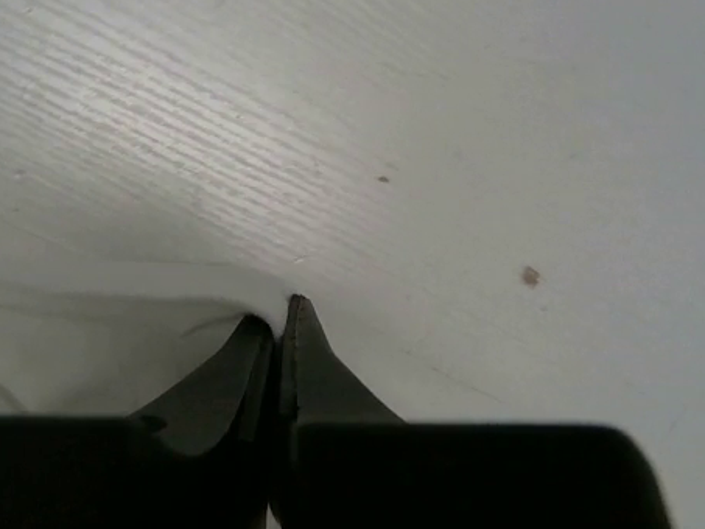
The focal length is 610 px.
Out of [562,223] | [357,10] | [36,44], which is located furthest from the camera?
[562,223]

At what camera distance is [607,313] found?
197mm

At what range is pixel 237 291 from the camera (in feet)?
0.52

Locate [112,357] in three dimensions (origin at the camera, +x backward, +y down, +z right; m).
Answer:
(-0.152, 0.024, -0.061)

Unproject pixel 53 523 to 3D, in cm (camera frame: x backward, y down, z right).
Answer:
(-3.0, 1.3, -1.5)

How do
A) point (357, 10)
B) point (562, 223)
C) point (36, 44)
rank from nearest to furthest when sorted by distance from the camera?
1. point (36, 44)
2. point (357, 10)
3. point (562, 223)

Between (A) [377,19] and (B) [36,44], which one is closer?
(B) [36,44]

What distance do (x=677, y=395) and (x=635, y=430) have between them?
19 millimetres

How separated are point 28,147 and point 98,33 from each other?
0.108 ft

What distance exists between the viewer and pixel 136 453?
0.04 meters

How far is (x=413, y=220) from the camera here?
0.572 ft

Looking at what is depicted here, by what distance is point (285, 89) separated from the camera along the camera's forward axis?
160 mm

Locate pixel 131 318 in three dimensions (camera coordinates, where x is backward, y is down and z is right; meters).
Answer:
(-0.152, 0.014, -0.056)

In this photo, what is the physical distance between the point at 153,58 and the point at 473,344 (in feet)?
0.39

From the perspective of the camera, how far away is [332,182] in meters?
0.17

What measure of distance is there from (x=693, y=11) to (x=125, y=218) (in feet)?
0.61

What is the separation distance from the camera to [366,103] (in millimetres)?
167

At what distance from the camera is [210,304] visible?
0.16 metres

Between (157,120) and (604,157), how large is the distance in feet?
0.44

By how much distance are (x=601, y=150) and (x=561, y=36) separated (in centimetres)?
3.7

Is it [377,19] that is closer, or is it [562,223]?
[377,19]

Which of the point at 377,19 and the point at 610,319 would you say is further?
the point at 610,319

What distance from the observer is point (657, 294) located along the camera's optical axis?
0.20m
